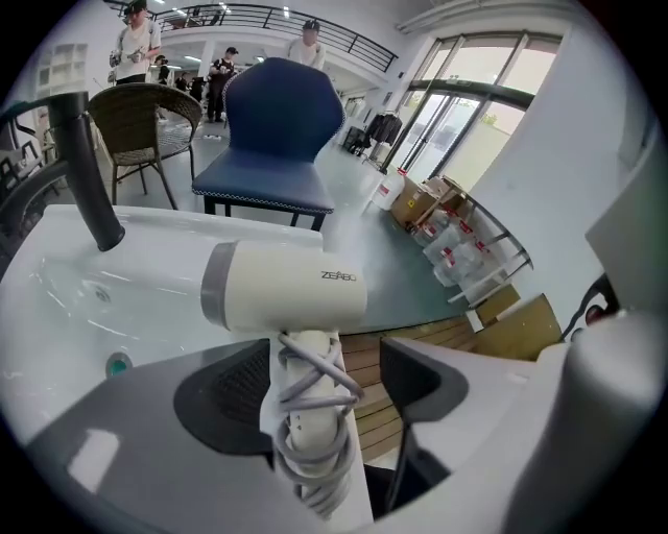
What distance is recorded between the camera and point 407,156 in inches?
109.79

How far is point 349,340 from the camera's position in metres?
0.79

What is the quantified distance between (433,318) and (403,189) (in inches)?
56.79

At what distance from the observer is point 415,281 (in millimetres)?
1178

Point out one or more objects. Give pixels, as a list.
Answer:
- handle (308, 417)

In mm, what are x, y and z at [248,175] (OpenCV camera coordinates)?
(-229, -250, 383)

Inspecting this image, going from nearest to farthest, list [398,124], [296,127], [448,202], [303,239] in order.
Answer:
1. [303,239]
2. [296,127]
3. [448,202]
4. [398,124]

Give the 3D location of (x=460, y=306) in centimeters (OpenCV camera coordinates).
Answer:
(125.7, 40.6, 123.1)

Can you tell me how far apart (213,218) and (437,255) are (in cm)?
174.4

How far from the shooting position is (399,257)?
1.29m

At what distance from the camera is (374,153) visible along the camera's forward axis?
12.645ft

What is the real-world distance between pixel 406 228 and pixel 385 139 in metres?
2.89

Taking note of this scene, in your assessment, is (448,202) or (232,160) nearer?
(232,160)

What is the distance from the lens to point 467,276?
1163 millimetres

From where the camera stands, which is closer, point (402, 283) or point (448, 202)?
point (402, 283)

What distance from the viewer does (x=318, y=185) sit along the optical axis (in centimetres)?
49.7

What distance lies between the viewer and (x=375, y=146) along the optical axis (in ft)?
12.22

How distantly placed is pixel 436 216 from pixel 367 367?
156.7 centimetres
